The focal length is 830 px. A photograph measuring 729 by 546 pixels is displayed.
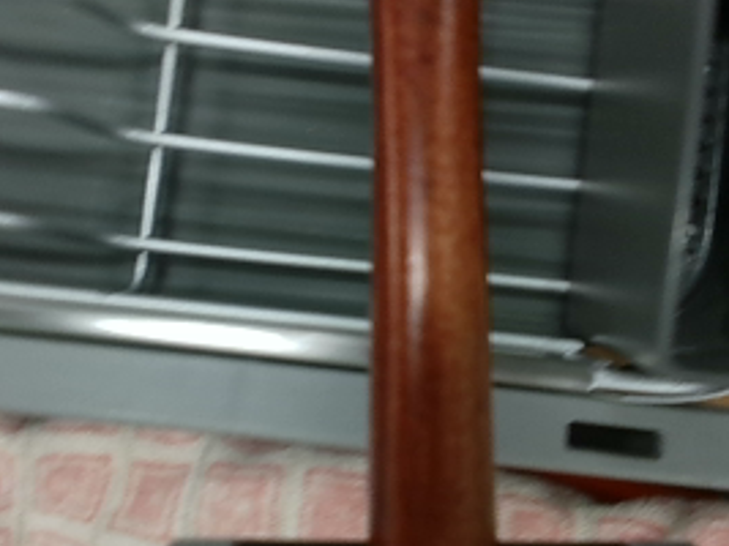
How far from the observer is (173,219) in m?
0.26

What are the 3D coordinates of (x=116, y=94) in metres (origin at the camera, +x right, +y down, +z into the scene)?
(-0.078, -0.056, 0.263)

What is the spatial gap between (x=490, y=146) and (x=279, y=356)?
4.69 inches

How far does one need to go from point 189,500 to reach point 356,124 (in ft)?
0.42

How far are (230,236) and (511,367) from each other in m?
0.12

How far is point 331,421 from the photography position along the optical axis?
17.4 cm

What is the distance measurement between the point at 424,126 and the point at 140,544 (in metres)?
0.15

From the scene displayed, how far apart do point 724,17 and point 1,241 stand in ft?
0.75

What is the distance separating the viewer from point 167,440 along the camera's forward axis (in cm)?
19.8

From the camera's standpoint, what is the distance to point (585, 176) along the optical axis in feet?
0.78

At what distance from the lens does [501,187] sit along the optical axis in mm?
260

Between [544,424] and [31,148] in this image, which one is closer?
[544,424]

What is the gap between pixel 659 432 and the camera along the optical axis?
0.582 feet

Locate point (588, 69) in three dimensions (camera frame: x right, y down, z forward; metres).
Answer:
(0.070, -0.064, 0.261)

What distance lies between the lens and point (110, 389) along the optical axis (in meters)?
0.17

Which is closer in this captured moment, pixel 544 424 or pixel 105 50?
pixel 544 424

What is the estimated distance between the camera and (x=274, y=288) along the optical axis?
25.7 centimetres

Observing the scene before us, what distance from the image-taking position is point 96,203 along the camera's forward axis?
10.29 inches

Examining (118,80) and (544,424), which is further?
(118,80)

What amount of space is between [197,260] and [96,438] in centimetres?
7.6

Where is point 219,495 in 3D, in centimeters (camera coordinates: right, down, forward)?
(-3.3, 5.0, 19.1)
